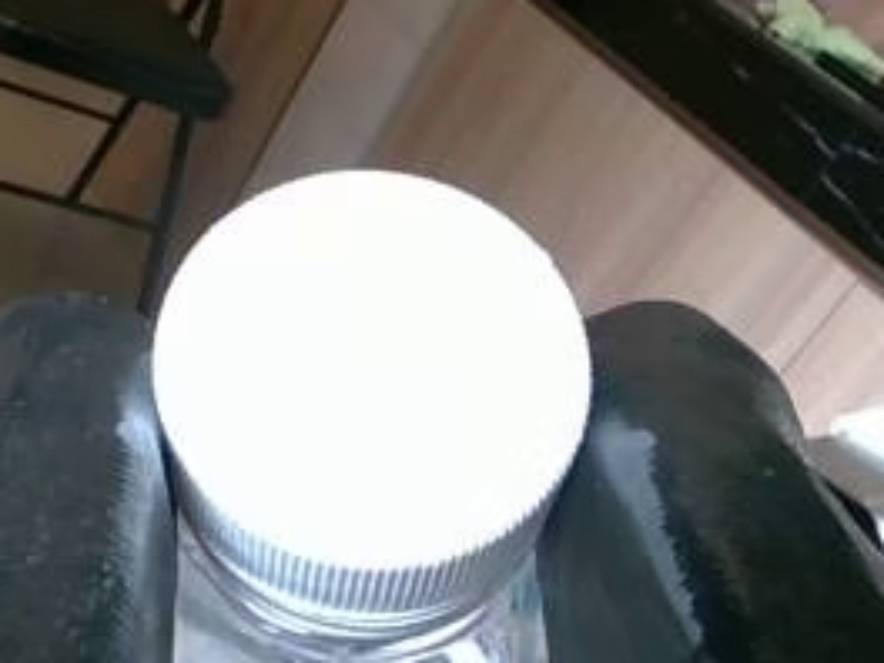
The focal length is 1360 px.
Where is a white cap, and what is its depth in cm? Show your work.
Location: (370, 363)
Edge pixels: (373, 172), (373, 624)
Apparent size = 624 - 172 = 452 px
Real size ≈ 3.1 cm
Depth = focal length × real size / apparent size = 1360 × 3.1 / 452 = 9.3 cm
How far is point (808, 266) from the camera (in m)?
1.06
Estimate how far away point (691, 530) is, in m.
0.07
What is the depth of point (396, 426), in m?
0.09
